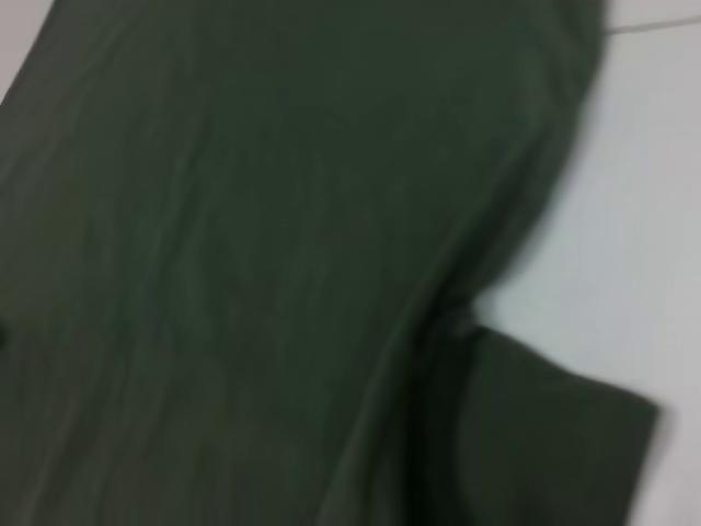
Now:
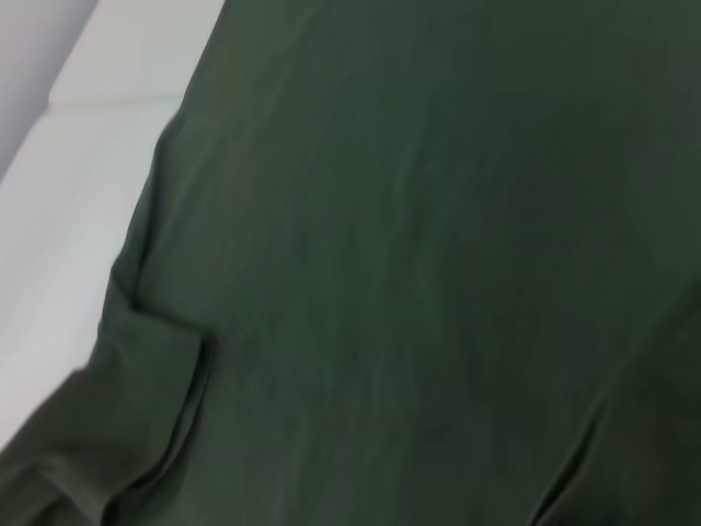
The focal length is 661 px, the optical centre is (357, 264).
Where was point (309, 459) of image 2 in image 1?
[67, 443]
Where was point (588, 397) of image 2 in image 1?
[292, 355]
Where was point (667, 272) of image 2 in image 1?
[356, 249]
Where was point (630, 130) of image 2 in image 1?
[342, 141]
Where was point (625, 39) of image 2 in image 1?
[346, 69]
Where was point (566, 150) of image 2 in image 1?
[296, 158]
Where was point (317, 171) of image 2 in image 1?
[100, 187]
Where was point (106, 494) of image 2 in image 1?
out of view
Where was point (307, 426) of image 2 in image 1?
[68, 414]
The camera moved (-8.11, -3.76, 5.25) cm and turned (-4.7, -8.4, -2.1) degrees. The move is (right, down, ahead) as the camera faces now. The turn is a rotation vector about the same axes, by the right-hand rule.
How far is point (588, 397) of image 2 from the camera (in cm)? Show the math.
In image 1: (292, 355)
Lens distortion: small
Corrected for the turn = (292, 355) rotated by (4.7, 8.4, 2.1) degrees = (387, 299)
Disparity in x = 387 - 588 = -201 px
Pixels from centre = 387 - 357 = 30 px
Depth = (focal length * move right - pixels from centre * move ahead) / disparity = (661 * (-8.11) - 30 * 5.25) / (-201) = (-5360.71 - 157.5) / (-201) = -5518.21 / (-201) = 27.5 cm
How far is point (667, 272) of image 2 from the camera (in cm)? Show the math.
In image 1: (356, 249)
Lens distortion: small
Corrected for the turn = (356, 249) rotated by (4.7, 8.4, 2.1) degrees = (455, 196)
Disparity in x = 455 - 667 = -212 px
Pixels from centre = 455 - 357 = 98 px
Depth = (focal length * move right - pixels from centre * move ahead) / disparity = (661 * (-8.11) - 98 * 5.25) / (-212) = (-5360.71 - 514.5) / (-212) = -5875.21 / (-212) = 27.7 cm
